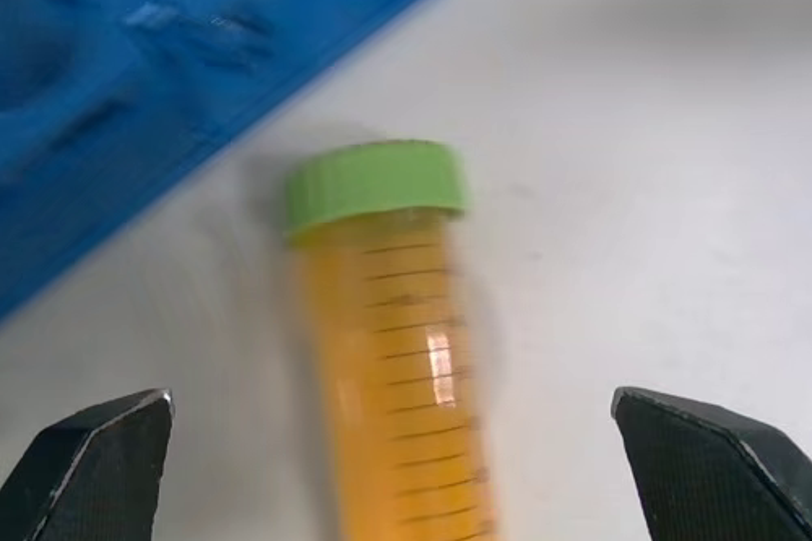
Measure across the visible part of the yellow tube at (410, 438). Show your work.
True span ~ 3.2 cm
Endpoints: (330, 447), (483, 431)
Span in the image = sqrt((483 - 330)**2 + (447 - 431)**2) = 154 px
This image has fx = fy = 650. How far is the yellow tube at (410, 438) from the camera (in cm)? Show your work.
Depth = focal length * true span / span in the image = 650 * 3.2 / 154 = 13.5 cm
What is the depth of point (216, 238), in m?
0.14
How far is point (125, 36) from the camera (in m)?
0.10
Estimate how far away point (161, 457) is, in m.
0.10
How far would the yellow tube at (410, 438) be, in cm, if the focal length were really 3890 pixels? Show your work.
Depth = focal length * true span / span in the image = 3890 * 3.2 / 154 = 80.8 cm
